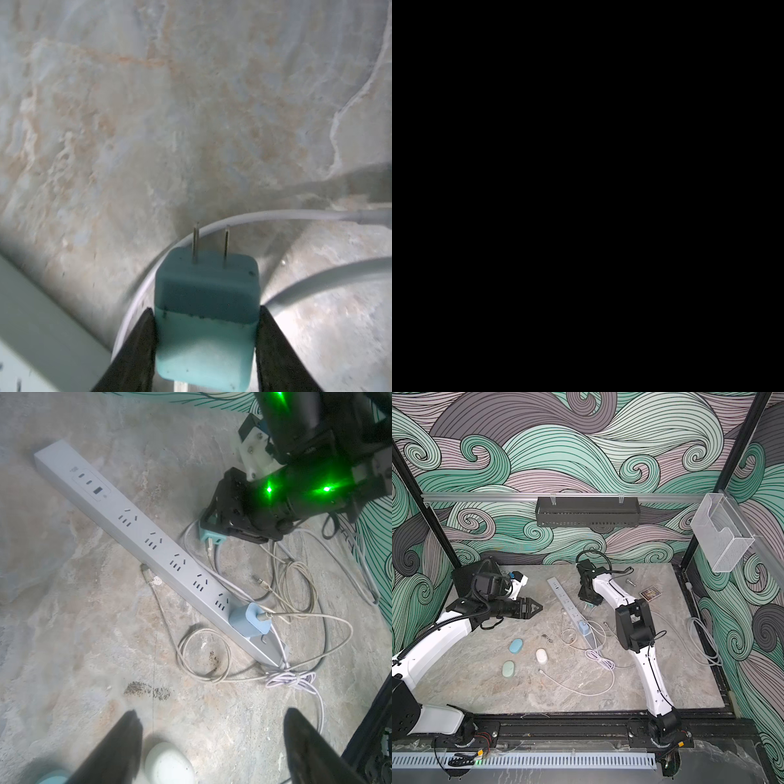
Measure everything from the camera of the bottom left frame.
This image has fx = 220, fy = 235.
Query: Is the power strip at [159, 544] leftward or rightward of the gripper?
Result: left
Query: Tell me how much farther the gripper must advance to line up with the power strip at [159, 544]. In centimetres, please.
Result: 24.3
